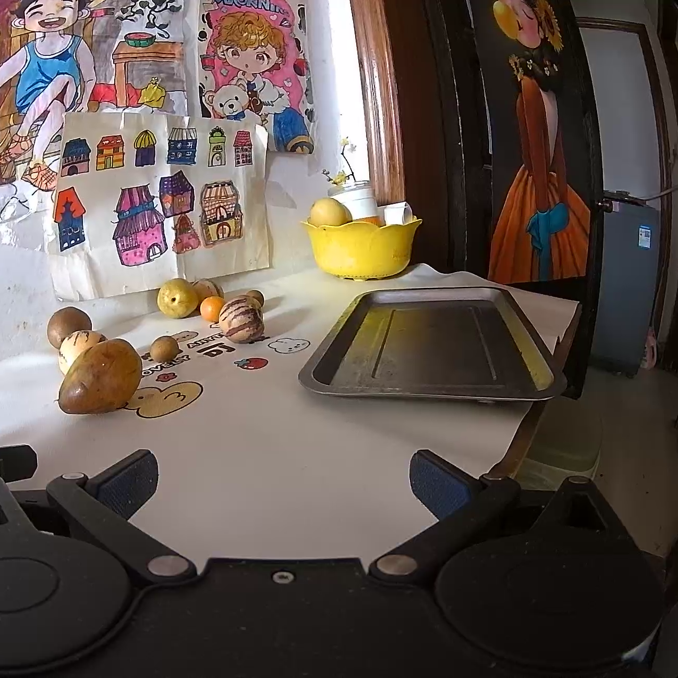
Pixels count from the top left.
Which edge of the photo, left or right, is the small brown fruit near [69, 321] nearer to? Left
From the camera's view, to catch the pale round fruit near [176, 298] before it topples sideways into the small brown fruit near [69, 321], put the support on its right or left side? Left
